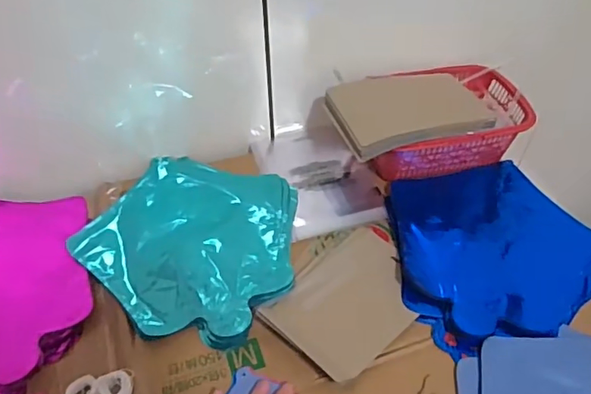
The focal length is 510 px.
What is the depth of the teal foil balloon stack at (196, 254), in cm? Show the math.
Edges: (66, 246), (290, 246)
Physical size ≈ 24.8 cm
Apparent size = 290 - 66 = 224 px
Distance = focal length · physical size / apparent size = 510 · 24.8 / 224 = 56.5 cm
